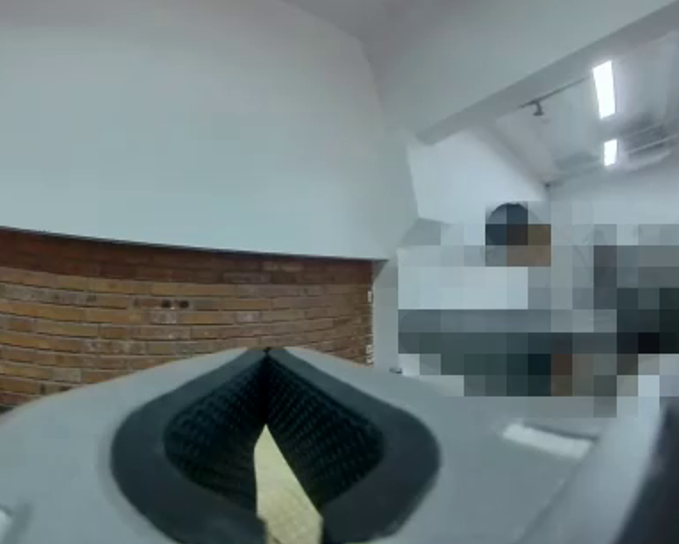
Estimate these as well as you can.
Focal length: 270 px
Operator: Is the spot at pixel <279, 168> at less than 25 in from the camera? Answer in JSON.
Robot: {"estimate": false}
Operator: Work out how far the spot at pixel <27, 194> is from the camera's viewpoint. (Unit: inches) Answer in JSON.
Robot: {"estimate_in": 18.8}
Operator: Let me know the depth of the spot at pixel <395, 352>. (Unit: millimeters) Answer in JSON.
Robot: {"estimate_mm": 1543}
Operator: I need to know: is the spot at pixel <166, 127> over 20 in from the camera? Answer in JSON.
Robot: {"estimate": true}
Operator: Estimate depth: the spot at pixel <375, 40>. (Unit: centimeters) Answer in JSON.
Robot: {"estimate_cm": 160.7}
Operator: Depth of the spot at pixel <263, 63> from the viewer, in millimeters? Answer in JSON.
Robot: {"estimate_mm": 1093}
